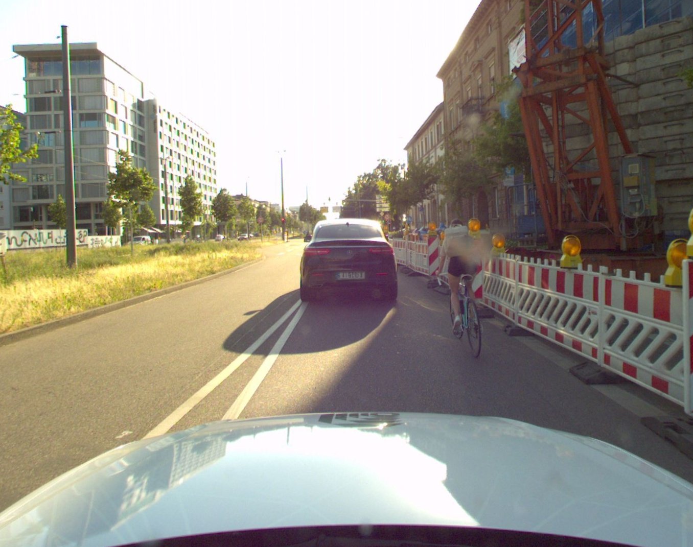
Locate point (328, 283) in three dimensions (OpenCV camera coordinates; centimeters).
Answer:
(-35, 16, 957)

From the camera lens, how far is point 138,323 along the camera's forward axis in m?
8.27

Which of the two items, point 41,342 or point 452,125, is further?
point 452,125

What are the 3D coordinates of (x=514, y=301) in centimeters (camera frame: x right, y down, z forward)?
(241, 37, 716)

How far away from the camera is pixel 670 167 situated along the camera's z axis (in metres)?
9.25

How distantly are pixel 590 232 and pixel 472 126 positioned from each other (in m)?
26.2

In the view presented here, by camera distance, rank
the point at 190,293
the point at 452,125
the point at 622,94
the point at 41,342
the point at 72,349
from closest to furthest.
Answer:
1. the point at 72,349
2. the point at 41,342
3. the point at 622,94
4. the point at 190,293
5. the point at 452,125

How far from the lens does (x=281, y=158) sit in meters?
66.4

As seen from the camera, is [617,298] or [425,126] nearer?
[617,298]

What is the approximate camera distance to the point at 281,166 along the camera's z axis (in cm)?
6650

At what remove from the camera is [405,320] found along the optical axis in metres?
8.13

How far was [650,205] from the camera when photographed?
8.41 metres

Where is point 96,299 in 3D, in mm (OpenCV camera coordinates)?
(-5174, 498, 10444)

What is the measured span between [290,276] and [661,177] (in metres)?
10.7

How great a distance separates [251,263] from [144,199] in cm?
719

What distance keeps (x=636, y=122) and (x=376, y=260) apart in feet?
19.5

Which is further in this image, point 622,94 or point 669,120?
point 622,94

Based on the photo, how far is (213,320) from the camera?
8.46 m

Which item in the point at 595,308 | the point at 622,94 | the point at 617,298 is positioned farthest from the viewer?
the point at 622,94

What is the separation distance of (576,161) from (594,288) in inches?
194

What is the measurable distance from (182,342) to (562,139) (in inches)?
284

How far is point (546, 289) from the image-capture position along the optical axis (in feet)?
20.2

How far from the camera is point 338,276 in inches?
374
